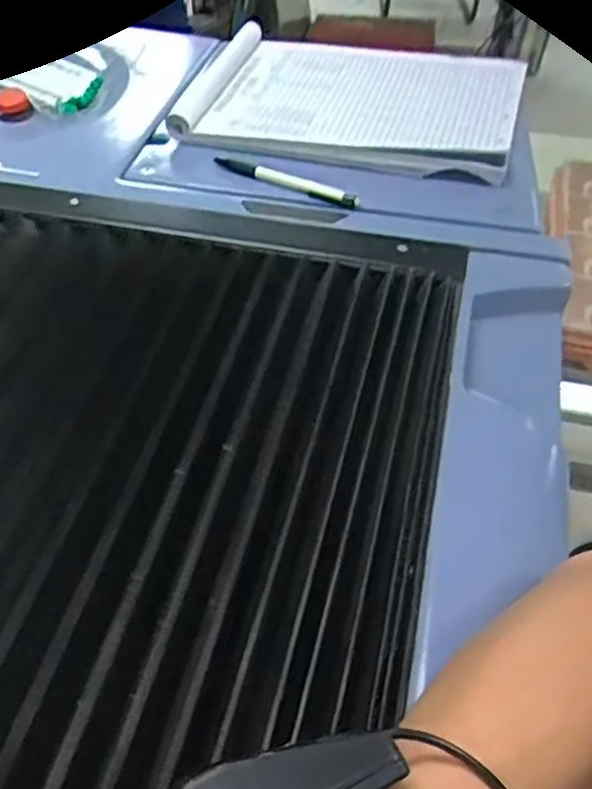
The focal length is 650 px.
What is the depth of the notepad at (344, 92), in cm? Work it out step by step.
Edges: (192, 80), (515, 126)
Real span across the line of sight ~ 31.7 cm
Span in the image = sqrt((515 - 192)**2 + (126 - 80)**2) = 326 px
Distance = focal length * real span / span in the image = 650 * 31.7 / 326 = 63.2 cm
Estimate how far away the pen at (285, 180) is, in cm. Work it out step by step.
Edges: (214, 158), (358, 203)
Real span across the line of sight ~ 12.9 cm
Span in the image = sqrt((358 - 214)**2 + (203 - 158)**2) = 151 px
Distance = focal length * real span / span in the image = 650 * 12.9 / 151 = 55.5 cm
